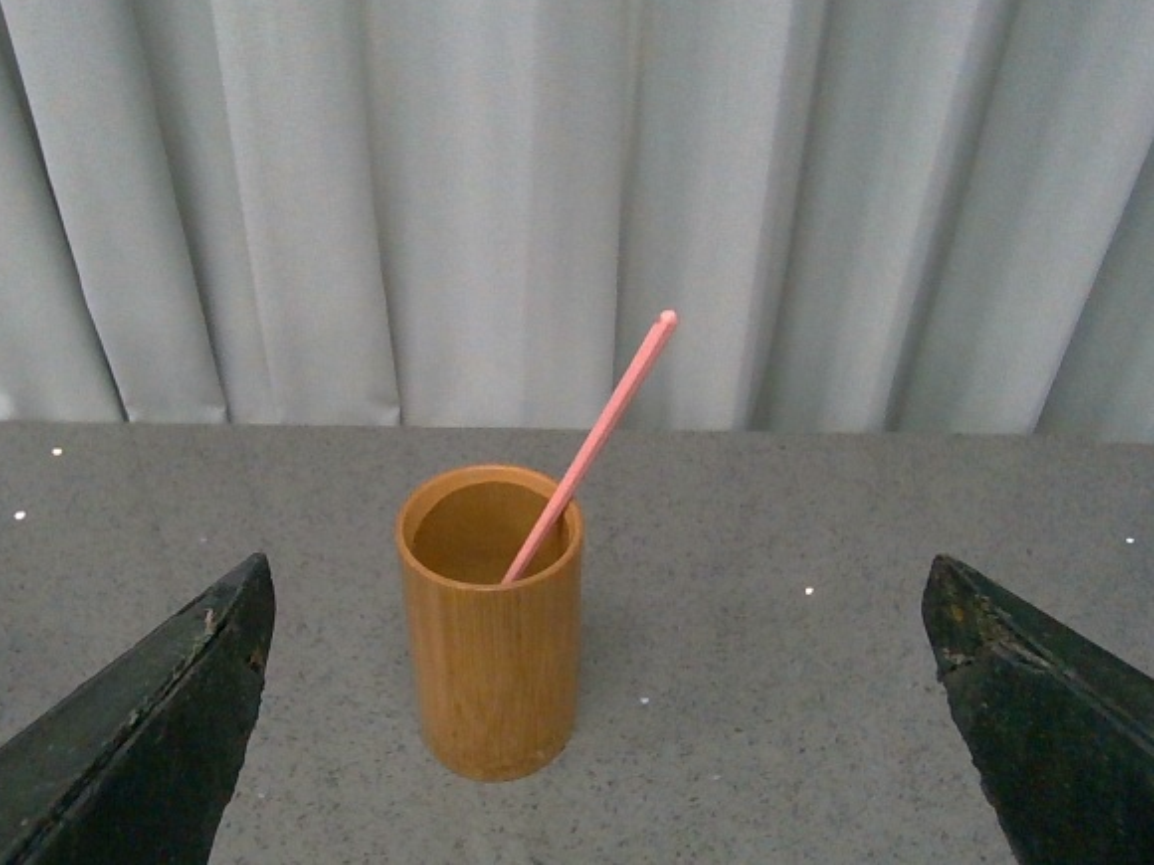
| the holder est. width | 7.6 cm |
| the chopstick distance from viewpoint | 34.2 cm |
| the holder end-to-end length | 15.0 cm |
